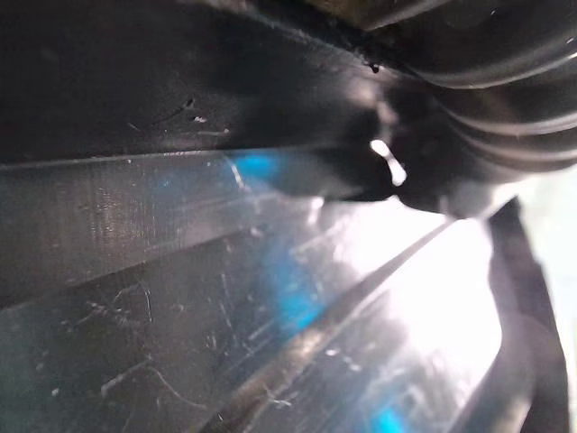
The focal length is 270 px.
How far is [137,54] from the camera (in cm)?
6.3

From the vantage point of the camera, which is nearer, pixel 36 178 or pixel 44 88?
pixel 44 88

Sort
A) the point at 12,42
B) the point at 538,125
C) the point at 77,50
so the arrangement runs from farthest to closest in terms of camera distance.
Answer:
1. the point at 538,125
2. the point at 77,50
3. the point at 12,42

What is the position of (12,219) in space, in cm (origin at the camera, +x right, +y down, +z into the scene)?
(-8.7, -0.2, 8.2)

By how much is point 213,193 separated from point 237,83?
0.047m

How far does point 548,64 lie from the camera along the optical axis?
87 millimetres

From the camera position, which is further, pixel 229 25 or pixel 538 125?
pixel 538 125

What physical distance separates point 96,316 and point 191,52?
0.086 m

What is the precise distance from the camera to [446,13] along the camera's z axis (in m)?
0.093

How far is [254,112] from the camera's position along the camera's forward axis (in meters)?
0.097

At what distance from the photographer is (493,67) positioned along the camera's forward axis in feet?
0.306

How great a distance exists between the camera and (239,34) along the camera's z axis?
6.6 cm

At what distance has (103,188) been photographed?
97mm

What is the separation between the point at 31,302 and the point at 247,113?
90 mm

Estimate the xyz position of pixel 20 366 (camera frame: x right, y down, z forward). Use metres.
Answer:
(-0.082, 0.041, 0.079)

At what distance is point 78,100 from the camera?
0.072 meters

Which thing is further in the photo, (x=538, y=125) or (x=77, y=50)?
(x=538, y=125)

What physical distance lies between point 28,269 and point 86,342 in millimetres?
29

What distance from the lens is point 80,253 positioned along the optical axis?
9.1 centimetres

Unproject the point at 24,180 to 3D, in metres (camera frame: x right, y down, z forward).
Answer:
(-0.086, -0.014, 0.085)

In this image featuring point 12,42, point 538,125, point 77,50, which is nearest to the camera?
point 12,42

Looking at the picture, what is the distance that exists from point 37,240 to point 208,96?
0.070 m

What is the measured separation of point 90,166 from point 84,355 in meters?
0.063
